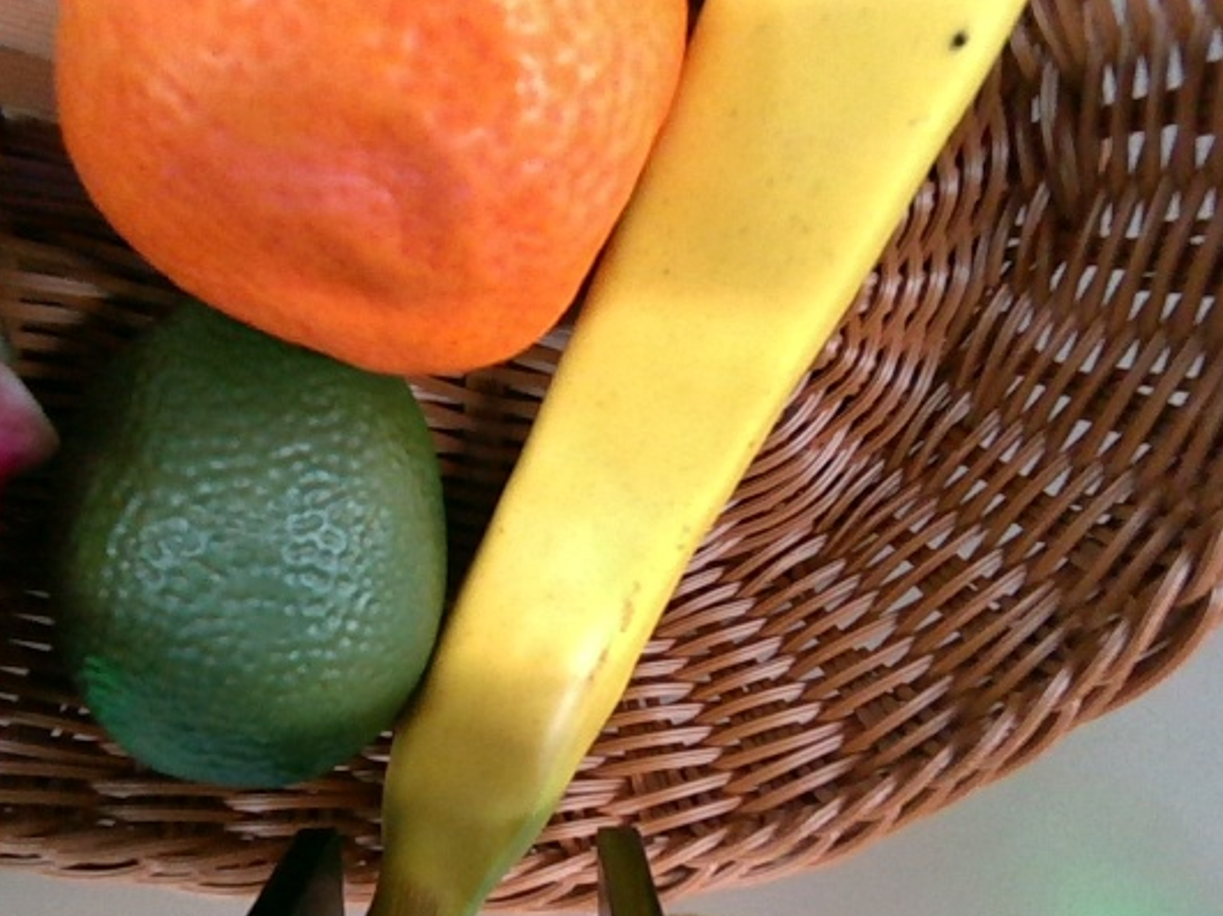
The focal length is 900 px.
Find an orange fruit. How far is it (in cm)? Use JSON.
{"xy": [361, 151], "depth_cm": 9.0}
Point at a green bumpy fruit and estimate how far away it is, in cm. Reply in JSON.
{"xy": [257, 577], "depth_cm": 12.6}
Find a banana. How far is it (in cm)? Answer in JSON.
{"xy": [672, 428], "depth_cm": 13.7}
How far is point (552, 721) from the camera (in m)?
0.139
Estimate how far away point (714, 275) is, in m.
0.127
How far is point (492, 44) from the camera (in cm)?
8.8
